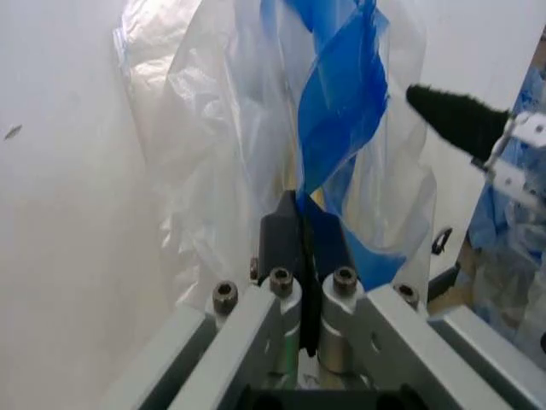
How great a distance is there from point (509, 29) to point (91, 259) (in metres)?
0.623

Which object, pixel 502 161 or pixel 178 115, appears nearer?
pixel 502 161

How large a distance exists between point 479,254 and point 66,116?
0.952m

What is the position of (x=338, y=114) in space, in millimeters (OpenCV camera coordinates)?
(27, -27, 111)

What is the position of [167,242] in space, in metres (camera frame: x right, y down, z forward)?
(-0.097, 0.026, 0.261)

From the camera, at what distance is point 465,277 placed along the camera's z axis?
2.339ft

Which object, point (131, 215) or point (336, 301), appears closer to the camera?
point (336, 301)

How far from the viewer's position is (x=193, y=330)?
7.3cm

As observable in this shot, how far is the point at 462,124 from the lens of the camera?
16.3 cm

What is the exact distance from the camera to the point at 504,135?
6.47 inches

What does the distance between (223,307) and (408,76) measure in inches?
13.07

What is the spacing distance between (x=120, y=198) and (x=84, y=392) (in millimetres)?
191

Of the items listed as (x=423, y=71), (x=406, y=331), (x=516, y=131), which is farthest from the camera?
(x=423, y=71)

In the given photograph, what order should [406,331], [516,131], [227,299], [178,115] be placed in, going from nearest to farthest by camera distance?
[406,331] → [227,299] → [516,131] → [178,115]

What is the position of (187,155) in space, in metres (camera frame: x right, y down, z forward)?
(-0.071, -0.032, 0.236)

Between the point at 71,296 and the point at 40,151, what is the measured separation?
11.2 centimetres

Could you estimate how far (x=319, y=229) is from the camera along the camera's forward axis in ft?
0.367

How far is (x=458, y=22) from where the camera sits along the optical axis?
14.60 inches

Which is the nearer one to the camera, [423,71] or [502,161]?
[502,161]

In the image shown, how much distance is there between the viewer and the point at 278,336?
0.083m

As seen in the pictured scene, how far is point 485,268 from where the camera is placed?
71.5 cm

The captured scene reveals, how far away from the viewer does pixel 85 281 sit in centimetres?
26.6

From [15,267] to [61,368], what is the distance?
0.105 meters
